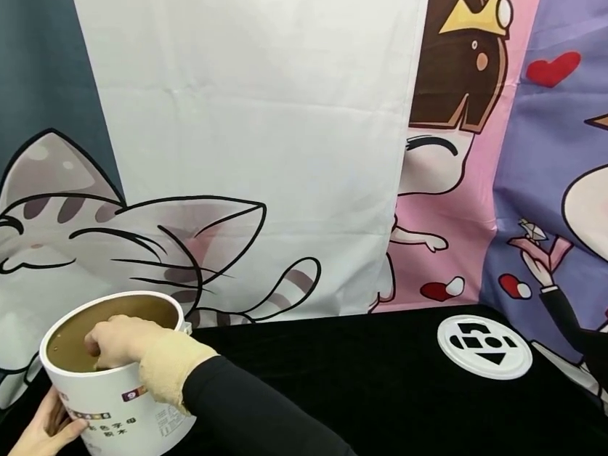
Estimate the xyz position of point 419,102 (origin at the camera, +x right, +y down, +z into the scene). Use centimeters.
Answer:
(20.1, -24.3, 58.2)

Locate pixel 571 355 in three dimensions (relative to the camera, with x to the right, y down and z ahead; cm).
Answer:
(49.1, 25.9, 61.6)

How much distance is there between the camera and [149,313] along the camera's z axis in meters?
0.588

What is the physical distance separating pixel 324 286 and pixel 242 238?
22.3 centimetres

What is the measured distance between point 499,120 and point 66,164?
773 millimetres

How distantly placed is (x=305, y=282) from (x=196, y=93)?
1.534ft

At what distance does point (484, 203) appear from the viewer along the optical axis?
669mm

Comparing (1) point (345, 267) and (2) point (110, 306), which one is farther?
(1) point (345, 267)

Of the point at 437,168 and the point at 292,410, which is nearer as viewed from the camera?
the point at 292,410

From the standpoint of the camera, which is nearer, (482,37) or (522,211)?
(482,37)

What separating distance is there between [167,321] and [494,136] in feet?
2.325

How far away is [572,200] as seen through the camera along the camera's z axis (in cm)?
56.6

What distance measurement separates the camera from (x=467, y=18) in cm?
52.2

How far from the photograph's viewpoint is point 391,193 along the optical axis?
2.143 feet

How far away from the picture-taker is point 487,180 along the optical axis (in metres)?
0.662

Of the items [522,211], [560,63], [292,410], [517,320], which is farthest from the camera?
[517,320]

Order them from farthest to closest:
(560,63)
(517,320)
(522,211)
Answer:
1. (517,320)
2. (522,211)
3. (560,63)

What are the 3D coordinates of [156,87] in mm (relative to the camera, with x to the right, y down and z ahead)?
(-227, -240, 521)

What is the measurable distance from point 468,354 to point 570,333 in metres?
0.183

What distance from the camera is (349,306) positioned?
2.660 ft

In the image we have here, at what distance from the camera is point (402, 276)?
0.817 metres

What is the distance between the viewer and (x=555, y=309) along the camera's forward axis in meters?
0.636

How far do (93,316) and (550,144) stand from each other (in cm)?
82.3
